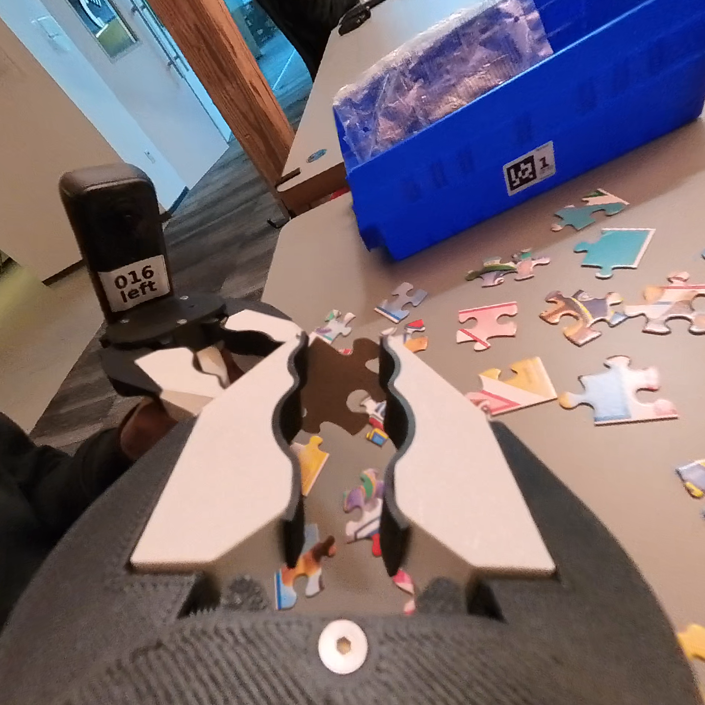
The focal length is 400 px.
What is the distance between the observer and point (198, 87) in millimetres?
4537

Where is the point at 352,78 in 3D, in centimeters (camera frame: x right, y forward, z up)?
(0.1, 84.2, 55.4)

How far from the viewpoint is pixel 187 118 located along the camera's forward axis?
4342mm

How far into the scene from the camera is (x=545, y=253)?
1.029 feet

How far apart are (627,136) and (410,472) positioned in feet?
1.267

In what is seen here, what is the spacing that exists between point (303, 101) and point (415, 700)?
4571 mm

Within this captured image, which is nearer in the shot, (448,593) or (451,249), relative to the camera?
(448,593)

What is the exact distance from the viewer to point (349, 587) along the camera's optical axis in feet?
0.698

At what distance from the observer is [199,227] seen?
3.256 metres

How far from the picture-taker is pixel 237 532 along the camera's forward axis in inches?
2.58

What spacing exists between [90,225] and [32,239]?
15.163ft

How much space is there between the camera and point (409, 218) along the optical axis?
1.184 ft

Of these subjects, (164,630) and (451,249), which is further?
(451,249)

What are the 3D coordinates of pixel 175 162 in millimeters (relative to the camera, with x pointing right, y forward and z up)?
(-1812, 4149, 1926)

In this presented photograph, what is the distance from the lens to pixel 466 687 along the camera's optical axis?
4.4cm

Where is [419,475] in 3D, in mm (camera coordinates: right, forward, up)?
(13, 78, -25)

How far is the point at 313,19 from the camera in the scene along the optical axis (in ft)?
5.306

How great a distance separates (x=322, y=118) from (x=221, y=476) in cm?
80.2

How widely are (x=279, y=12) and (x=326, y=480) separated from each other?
2.027m

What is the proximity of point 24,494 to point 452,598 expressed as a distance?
0.417 m
